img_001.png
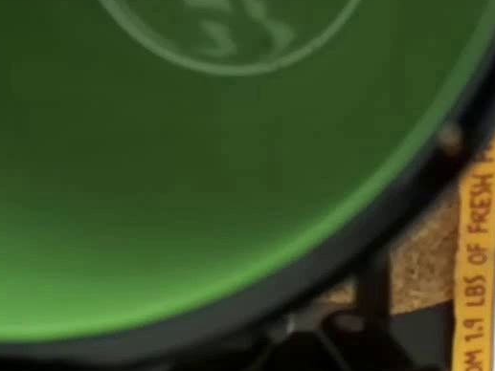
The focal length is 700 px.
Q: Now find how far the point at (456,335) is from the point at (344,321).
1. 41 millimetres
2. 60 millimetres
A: 2
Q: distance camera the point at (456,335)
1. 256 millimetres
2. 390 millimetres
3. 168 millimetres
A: 3
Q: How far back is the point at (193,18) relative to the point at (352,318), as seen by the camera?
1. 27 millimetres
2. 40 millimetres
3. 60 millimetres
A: 2
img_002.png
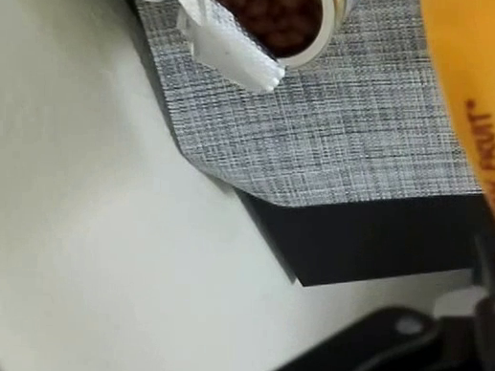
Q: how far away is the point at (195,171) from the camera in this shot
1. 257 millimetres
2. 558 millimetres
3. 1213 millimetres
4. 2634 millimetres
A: 2
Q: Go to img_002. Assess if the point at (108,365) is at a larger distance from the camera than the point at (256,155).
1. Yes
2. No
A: 2
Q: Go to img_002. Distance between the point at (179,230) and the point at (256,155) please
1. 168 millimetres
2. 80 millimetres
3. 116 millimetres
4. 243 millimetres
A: 2
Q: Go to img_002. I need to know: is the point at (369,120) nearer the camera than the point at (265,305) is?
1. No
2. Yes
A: 2
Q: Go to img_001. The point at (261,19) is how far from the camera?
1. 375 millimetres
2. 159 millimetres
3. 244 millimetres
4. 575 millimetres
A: 2
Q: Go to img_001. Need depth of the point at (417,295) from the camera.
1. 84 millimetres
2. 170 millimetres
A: 2
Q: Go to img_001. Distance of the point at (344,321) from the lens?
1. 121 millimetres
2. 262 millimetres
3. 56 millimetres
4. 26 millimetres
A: 1
